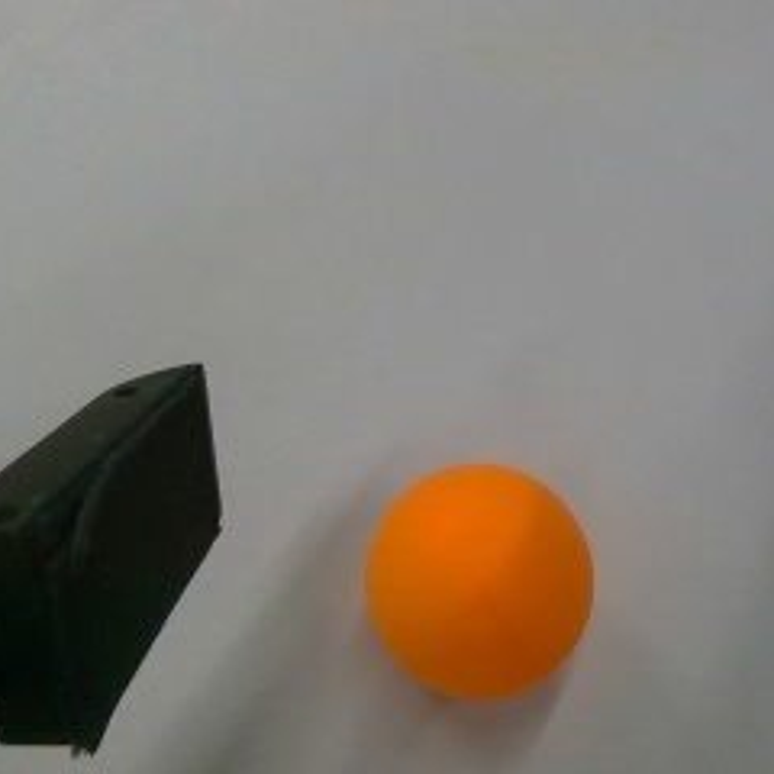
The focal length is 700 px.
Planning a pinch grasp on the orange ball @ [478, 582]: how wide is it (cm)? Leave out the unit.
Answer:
3.8
